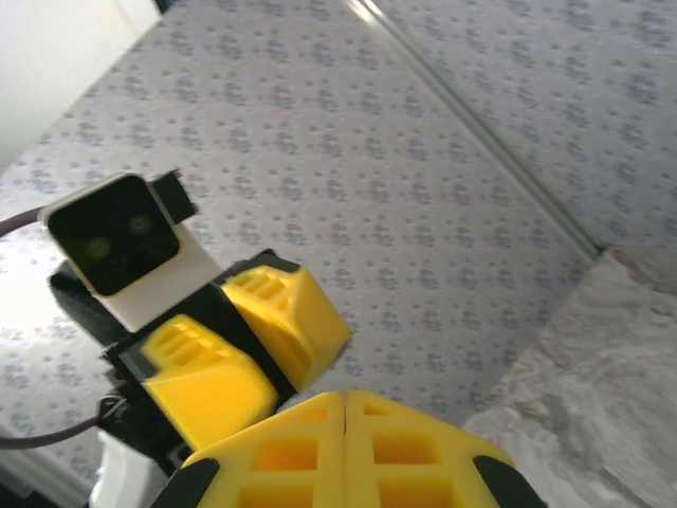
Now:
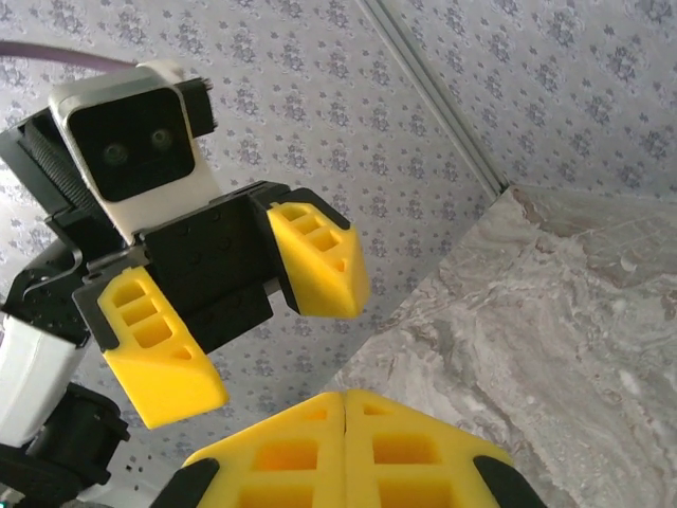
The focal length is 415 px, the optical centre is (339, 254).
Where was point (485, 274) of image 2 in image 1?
[593, 342]
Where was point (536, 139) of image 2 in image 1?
[631, 197]
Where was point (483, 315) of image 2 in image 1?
[600, 388]
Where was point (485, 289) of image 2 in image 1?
[596, 358]
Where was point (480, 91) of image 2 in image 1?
[561, 157]
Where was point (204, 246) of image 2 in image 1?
moved
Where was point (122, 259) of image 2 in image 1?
moved
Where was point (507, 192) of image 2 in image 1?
[606, 254]
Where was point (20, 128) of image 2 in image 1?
moved
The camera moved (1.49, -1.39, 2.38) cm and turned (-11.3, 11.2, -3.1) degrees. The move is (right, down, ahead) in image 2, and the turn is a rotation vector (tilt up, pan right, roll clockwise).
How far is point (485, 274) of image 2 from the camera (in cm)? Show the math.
Same point in image 1: (593, 342)
Lens distortion: small
Corrected for the turn = (593, 342) rotated by (11.3, -11.2, 3.1) degrees = (486, 265)
Parallax in y = 265 - 274 = -9 px, too small to triangulate
Depth by eye ~ 75.5 cm
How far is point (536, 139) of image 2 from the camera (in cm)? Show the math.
Same point in image 1: (631, 197)
Lens distortion: small
Corrected for the turn = (631, 197) rotated by (11.3, -11.2, 3.1) degrees = (536, 134)
Parallax in y = 134 - 139 = -5 px, too small to triangulate
Depth by eye ~ 73.7 cm
